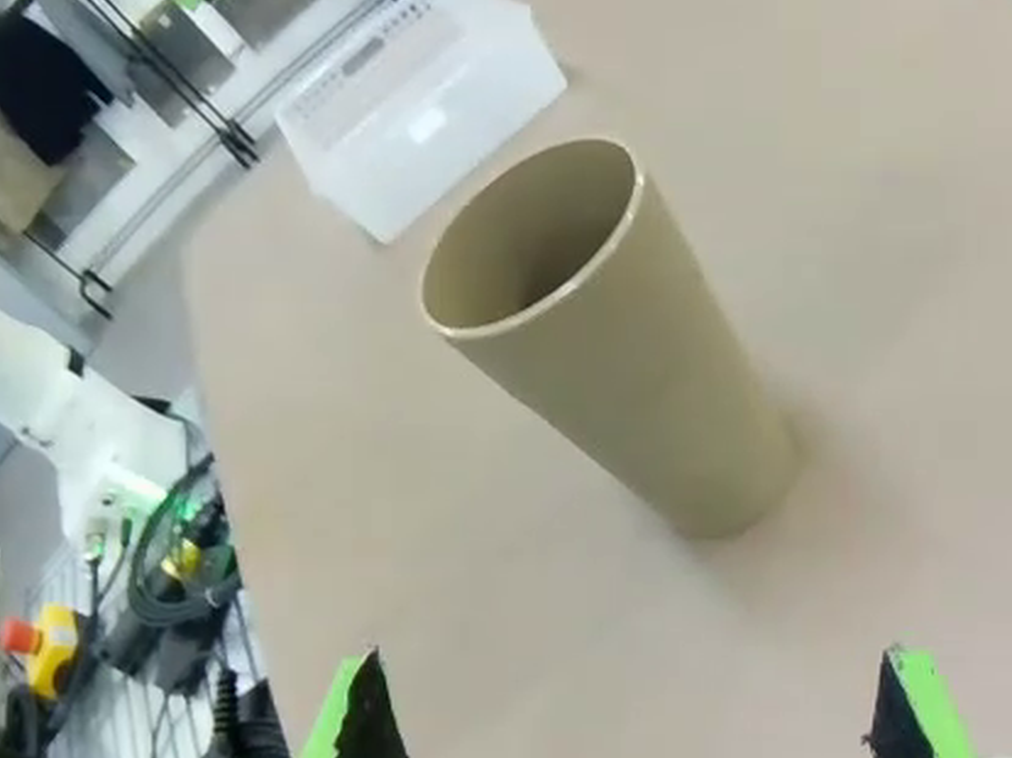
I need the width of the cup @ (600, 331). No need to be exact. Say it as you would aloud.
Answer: Seven centimetres
